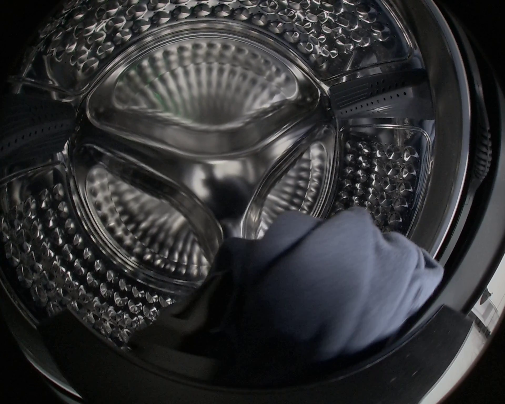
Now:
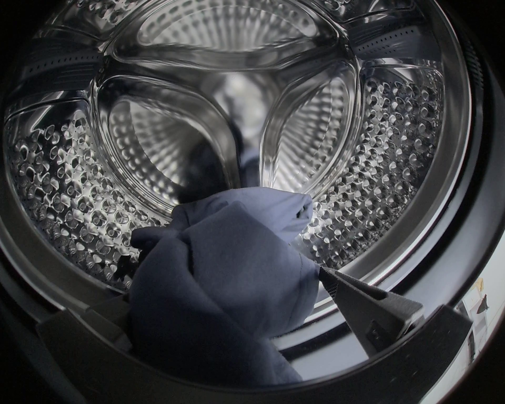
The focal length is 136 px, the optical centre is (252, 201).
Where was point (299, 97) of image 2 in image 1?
[279, 178]
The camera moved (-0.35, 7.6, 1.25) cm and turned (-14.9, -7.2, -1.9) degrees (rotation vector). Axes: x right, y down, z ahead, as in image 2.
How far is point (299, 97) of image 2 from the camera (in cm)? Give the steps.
Match in image 1: (279, 178)
Lens distortion: too large to triangulate
Depth by eye ≈ 17.6 cm
